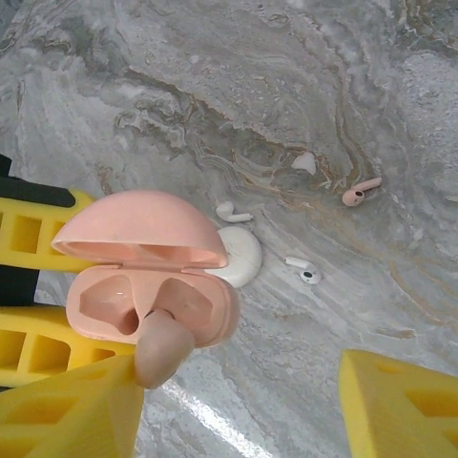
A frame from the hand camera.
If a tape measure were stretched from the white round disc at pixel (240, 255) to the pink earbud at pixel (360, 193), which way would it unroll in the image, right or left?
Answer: right
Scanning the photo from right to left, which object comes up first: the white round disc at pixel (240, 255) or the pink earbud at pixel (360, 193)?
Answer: the pink earbud
